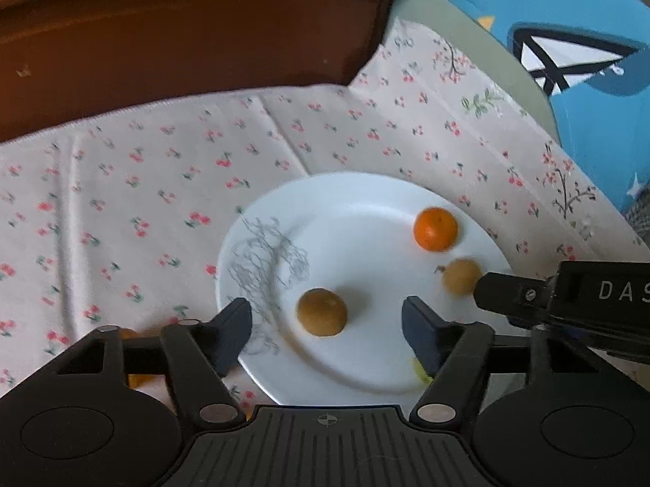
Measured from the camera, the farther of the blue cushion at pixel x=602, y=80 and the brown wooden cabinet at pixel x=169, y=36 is the brown wooden cabinet.
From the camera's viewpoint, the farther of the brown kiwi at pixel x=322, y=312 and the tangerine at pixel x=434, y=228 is the tangerine.
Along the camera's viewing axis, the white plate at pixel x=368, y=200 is 11 inches out.
